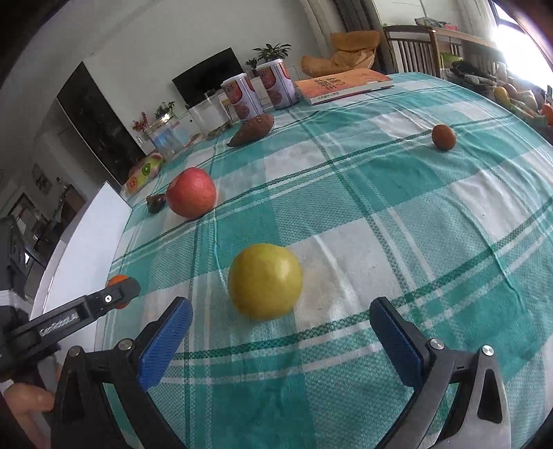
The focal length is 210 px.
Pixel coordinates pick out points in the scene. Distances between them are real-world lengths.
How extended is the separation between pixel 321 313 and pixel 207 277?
114mm

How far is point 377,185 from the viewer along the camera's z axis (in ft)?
0.611

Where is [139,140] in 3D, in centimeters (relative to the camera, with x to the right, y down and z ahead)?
(-205.0, -142.4, 236.2)

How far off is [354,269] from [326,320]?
0.138 feet

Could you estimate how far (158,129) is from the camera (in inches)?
16.37

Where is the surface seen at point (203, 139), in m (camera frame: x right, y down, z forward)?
(-0.206, -0.267, 0.506)

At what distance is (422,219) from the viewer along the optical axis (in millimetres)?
146

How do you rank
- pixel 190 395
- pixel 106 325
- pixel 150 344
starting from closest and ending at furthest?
1. pixel 150 344
2. pixel 190 395
3. pixel 106 325

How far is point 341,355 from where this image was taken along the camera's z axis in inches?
4.46

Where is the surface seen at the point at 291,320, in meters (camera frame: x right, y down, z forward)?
(0.008, 0.057, 0.140)

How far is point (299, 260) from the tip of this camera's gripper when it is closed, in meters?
0.046

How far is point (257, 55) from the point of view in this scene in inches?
75.30

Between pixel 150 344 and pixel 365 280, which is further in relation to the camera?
pixel 365 280

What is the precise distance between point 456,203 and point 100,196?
1.847 feet

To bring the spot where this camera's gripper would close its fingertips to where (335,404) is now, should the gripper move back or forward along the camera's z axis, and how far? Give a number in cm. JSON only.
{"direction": "back", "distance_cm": 3.5}

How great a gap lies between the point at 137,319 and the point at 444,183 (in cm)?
35.9

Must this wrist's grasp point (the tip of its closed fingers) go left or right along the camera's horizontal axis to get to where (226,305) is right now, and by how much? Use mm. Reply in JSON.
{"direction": "left", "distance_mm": 45}

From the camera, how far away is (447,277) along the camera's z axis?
0.366ft

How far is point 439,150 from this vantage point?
0.593ft

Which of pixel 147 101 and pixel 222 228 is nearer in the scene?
pixel 222 228

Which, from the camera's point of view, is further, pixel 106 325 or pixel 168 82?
pixel 168 82

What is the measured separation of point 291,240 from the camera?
0.185 metres

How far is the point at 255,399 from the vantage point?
110 mm

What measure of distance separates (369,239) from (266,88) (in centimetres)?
43.8

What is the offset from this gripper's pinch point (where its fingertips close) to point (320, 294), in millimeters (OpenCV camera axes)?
(28, 3, 15)

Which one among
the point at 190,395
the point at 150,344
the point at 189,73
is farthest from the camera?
the point at 189,73

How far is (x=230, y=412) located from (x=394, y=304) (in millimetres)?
134
